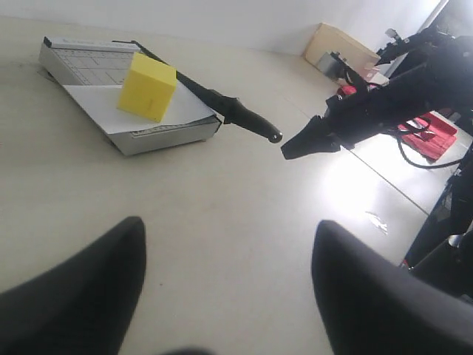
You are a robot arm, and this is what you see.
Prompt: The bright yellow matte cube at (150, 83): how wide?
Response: 2.4 inches

